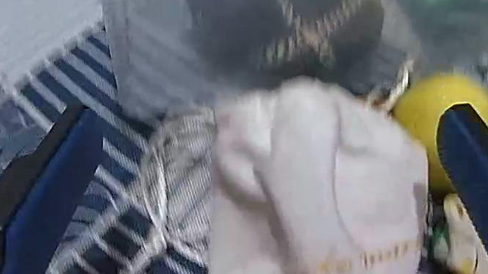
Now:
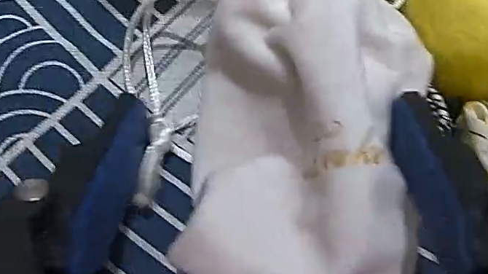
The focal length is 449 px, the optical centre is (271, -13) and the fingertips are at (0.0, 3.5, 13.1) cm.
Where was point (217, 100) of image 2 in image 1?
[219, 215]
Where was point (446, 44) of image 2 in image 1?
[434, 141]
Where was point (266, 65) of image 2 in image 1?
[253, 192]
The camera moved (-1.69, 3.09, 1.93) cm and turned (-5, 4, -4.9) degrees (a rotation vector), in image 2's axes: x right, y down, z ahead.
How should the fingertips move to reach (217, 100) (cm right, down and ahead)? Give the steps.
In image 1: (219, 215)
Lens distortion: too large to triangulate
Depth by eye ≈ 11.7 cm
Right of the camera = (x - centre x) · depth / focal length = (217 - 271) · 11.7 / 449 = -1.4 cm
Down from the camera = (y - centre y) · depth / focal length = (100 - (-13)) · 11.7 / 449 = 2.9 cm
From the fingertips = (right, down, depth) - fingertips = (-1.4, 2.9, 11.7) - (0.0, 3.5, 13.1) = (-1.4, -0.6, -1.4) cm
Would closing now pinch that exact spot? yes
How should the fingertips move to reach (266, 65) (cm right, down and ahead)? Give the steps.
In image 1: (253, 192)
Lens distortion: too large to triangulate
Depth by eye ≈ 11.3 cm
Right of the camera = (x - centre x) · depth / focal length = (266 - 271) · 11.3 / 449 = -0.1 cm
Down from the camera = (y - centre y) · depth / focal length = (65 - (-13)) · 11.3 / 449 = 2.0 cm
From the fingertips = (right, down, depth) - fingertips = (-0.1, 2.0, 11.3) - (0.0, 3.5, 13.1) = (-0.1, -1.5, -1.8) cm
Would closing now pinch that exact spot? no
